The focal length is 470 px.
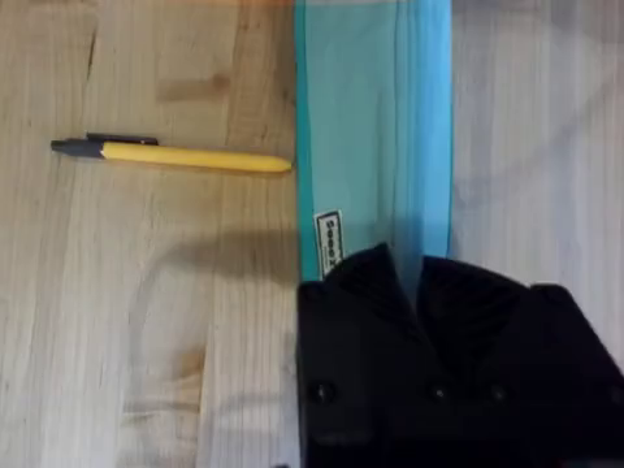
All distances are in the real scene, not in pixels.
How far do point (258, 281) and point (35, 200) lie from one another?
0.483 feet

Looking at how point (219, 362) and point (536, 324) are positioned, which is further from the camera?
point (219, 362)

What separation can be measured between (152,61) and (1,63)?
98 millimetres

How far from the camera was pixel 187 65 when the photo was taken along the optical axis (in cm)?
29.5

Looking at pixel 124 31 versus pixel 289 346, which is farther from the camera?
pixel 124 31

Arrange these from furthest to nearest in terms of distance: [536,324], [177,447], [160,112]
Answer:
[160,112] > [177,447] > [536,324]

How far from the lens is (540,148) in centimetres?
29.2

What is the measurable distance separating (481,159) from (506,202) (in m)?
0.029

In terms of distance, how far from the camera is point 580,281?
28.3 cm

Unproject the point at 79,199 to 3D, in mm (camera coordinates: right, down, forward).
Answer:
(-143, -21, 285)

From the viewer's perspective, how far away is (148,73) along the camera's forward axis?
0.295 meters

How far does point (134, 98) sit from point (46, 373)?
0.176 meters

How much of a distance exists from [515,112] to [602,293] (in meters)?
0.117

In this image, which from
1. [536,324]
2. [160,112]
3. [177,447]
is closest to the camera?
[536,324]

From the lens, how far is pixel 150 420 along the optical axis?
0.270 meters

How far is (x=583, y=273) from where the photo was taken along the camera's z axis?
0.929 ft

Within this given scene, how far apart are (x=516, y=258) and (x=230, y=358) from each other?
0.177 m

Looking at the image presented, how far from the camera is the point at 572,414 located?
104 mm

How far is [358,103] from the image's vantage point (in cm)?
21.7

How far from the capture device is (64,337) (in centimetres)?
27.6

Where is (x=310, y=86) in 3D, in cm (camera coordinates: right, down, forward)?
(-0.1, -7.4, 23.8)

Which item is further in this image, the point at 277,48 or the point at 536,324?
the point at 277,48

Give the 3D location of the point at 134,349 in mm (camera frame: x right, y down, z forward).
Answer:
(-105, 68, 275)
